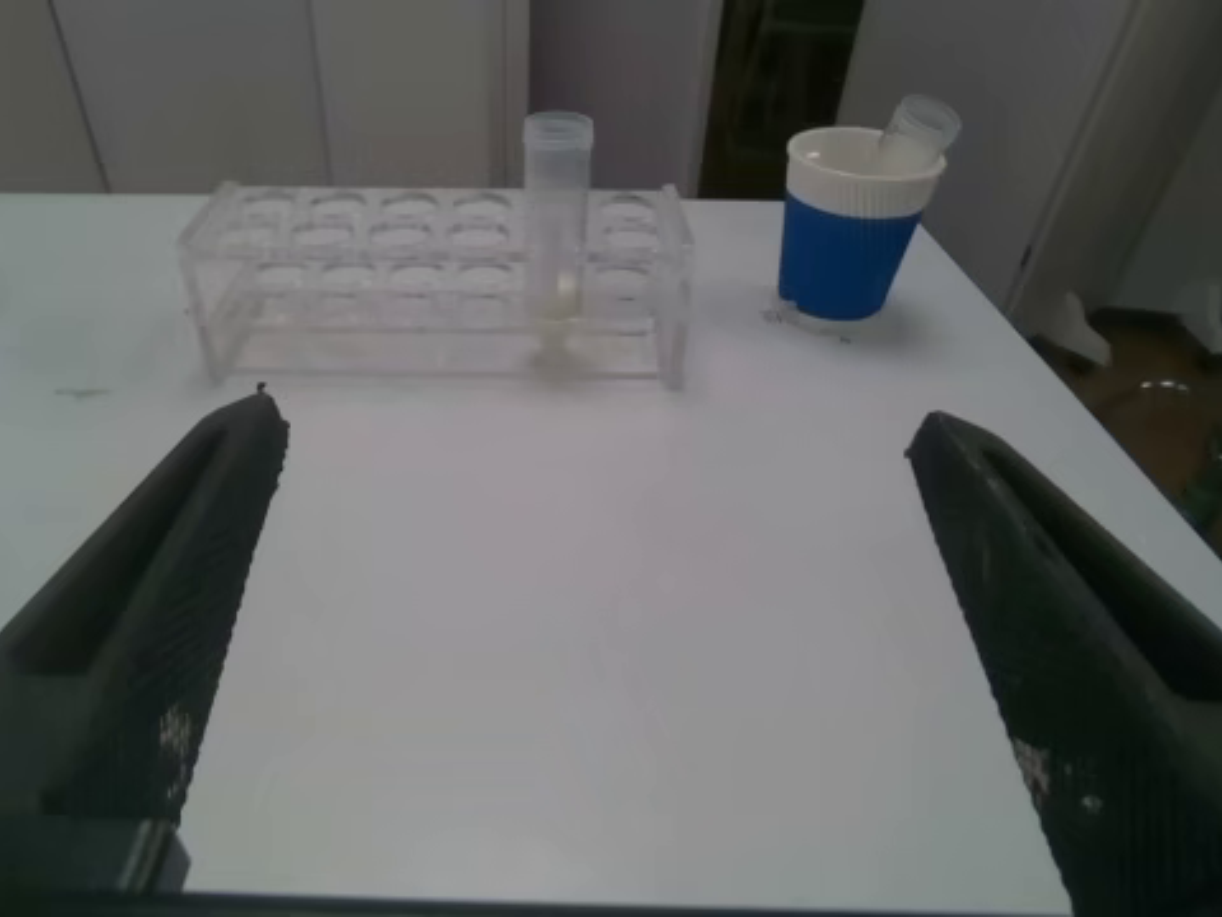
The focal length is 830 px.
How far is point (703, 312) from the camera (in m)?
0.473
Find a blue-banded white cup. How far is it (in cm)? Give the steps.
Location: (854, 205)
Endpoints: (800, 314), (876, 131)
Apparent span = √((876 - 800)² + (314 - 131)²) = 198 px
Physical span ≈ 10.4 cm
Distance from the camera = focal length × physical span / apparent span = 830 × 10.4 / 198 = 43.6 cm
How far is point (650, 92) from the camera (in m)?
1.170
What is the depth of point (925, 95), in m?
1.438
